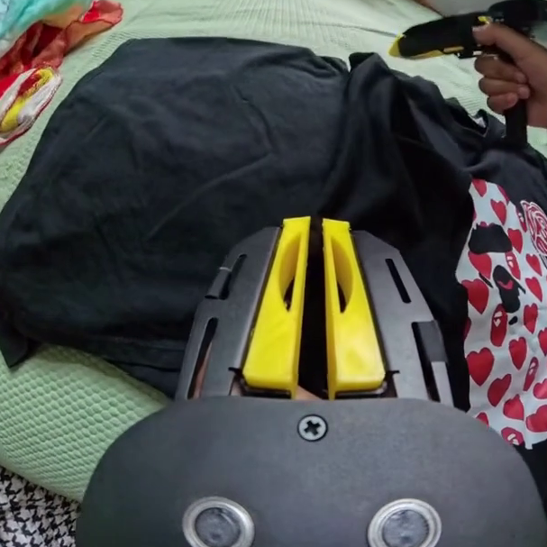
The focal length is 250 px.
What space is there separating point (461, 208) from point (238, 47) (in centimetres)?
37.4

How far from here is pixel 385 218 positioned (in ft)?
0.75

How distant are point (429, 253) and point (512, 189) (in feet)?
0.94

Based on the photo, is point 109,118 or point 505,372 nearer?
point 109,118

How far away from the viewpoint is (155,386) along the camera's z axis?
170 mm

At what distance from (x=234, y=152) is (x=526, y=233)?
1.561 feet

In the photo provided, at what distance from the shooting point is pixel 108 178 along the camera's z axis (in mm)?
178

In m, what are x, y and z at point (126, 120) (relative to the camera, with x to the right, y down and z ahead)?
(-0.144, -0.133, 0.189)

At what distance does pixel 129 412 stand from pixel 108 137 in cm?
22.7

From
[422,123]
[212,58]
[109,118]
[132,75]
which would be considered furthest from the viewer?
[422,123]

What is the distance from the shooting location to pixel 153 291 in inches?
7.05

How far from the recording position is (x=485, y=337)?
227mm

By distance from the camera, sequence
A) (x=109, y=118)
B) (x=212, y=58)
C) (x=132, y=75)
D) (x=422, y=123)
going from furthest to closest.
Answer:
1. (x=422, y=123)
2. (x=212, y=58)
3. (x=132, y=75)
4. (x=109, y=118)

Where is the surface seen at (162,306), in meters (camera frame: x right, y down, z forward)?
(-0.081, 0.025, 0.178)

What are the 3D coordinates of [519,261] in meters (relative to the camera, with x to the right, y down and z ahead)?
(0.374, -0.003, 0.270)

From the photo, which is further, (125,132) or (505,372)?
(505,372)

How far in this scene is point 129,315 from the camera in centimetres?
17.2

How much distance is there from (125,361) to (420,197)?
1.070 ft

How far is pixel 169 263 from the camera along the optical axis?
0.19 metres

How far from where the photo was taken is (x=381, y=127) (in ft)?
0.74

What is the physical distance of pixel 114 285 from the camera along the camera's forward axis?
0.17 m

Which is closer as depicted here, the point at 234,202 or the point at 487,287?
the point at 234,202

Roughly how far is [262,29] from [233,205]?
1.229ft
